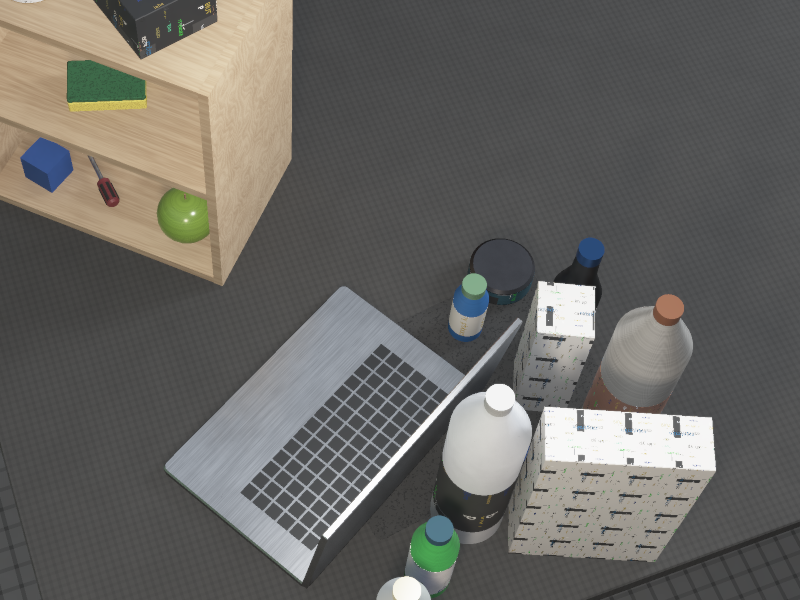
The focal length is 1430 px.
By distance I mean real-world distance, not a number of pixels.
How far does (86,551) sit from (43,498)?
85mm

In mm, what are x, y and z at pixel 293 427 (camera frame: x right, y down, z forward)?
(-129, 155, 1741)

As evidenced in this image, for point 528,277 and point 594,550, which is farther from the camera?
point 528,277

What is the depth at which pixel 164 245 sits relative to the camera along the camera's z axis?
1854 millimetres

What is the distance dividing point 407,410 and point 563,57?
0.618 m

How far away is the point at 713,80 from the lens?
2068mm

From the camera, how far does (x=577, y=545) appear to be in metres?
1.661

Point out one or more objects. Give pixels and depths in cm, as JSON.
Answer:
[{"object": "screwdriver", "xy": [105, 187], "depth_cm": 187.0}, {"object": "block", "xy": [47, 164], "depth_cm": 185.0}]

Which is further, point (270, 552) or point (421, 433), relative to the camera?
point (270, 552)

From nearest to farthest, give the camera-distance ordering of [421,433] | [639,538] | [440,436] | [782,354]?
[421,433]
[639,538]
[440,436]
[782,354]

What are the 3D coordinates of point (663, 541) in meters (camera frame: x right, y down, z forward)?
(0.301, 0.276, 1.639)

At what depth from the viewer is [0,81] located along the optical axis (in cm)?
172.8

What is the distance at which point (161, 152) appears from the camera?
1.693 meters

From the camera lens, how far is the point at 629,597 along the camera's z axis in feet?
8.256

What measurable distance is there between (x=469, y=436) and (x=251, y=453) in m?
0.346

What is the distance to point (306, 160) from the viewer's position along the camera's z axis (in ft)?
6.398

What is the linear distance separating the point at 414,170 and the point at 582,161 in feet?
0.769

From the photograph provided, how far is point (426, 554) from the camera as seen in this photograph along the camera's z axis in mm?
1557
